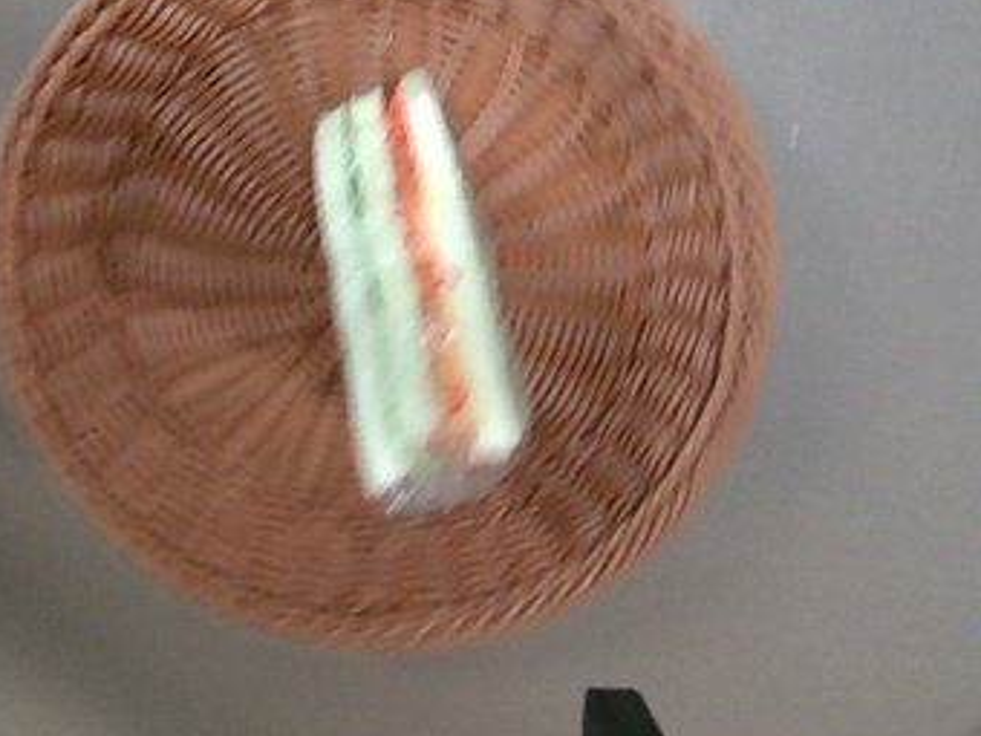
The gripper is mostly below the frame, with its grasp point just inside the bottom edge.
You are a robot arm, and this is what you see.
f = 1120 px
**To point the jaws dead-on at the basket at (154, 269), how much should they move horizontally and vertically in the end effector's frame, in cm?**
Left: 6.5 centimeters; up: 3.2 centimeters

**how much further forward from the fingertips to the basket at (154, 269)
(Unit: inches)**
About 12.2 inches

